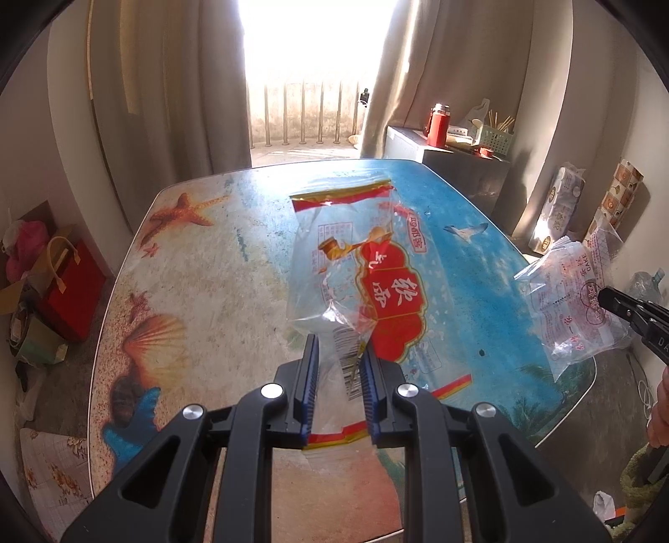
Prompt: So which is further, the spot at column 422, row 173 or the spot at column 458, row 254?
Response: The spot at column 422, row 173, it's more distant.

Prompt: At what distance from the camera does the spot at column 440, row 301 appear?
Response: It's roughly 263 mm from the lens.

Prompt: Distance, the spot at column 440, row 301 to the spot at column 345, row 70?
Response: Roughly 2108 mm in a straight line.

Prompt: Is the spot at column 373, row 473 more distant from the camera than 90 mm?
Response: yep

Prompt: What distance separates the spot at column 345, row 70 from the camera?
Response: Approximately 1521 mm.

Prompt: Okay, the spot at column 283, row 348 versus the spot at column 174, row 234: which one's closer to the camera?
Response: The closer one is the spot at column 283, row 348.

Prompt: How far is the spot at column 422, row 173 away from the spot at column 373, row 473?
Response: I'd say 539 mm.

Prompt: Based on this photo, what's the distance between the spot at column 174, row 234 and the spot at column 283, row 348?
Response: Around 248 mm, point to point.

